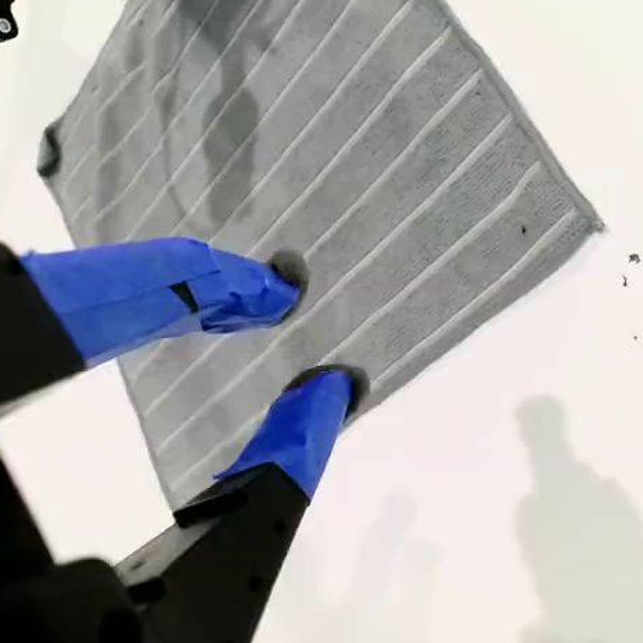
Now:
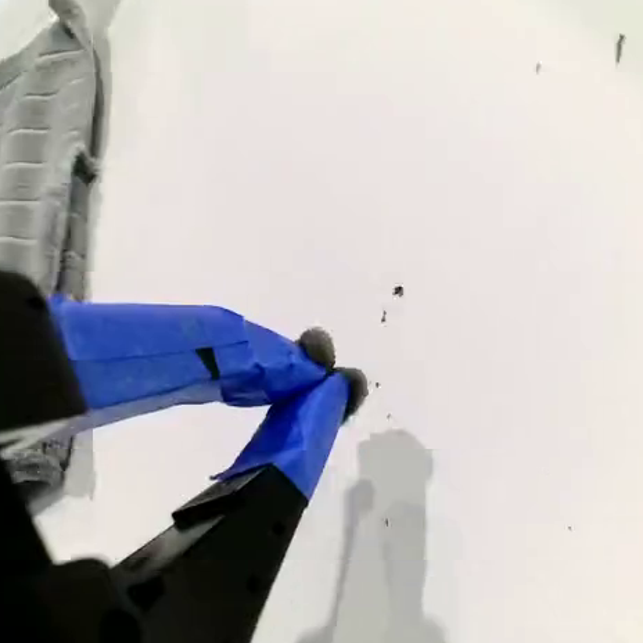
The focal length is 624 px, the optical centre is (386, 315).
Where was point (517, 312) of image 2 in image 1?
out of view
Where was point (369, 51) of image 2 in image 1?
[551, 65]
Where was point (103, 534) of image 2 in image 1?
[415, 491]
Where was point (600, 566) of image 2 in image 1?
out of view
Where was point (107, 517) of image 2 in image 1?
[414, 479]
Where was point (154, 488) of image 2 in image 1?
[451, 456]
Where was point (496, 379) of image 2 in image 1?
out of view
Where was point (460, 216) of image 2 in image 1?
out of view
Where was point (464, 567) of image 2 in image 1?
out of view
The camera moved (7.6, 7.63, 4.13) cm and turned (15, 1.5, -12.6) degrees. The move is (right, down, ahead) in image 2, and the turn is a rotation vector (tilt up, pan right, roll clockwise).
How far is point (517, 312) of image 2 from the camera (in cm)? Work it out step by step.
In image 1: out of view, so can't triangulate
Depth by eye: about 15.5 cm
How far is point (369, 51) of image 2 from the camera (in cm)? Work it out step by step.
In image 1: (551, 65)
Lens distortion: small
Corrected for the turn = (551, 65) rotated by (-15, -1.5, 12.6) degrees = (555, 277)
Parallax in y = 277 - 51 = 226 px
Pixels from centre = 277 - 315 = -38 px
Depth = (focal length * move down - pixels from centre * move ahead) / parallax = (624 * 7.63 - (-38) * 4.13) / 226 = (4761.12 - (-156.94)) / 226 = 4918.06 / 226 = 21.8 cm
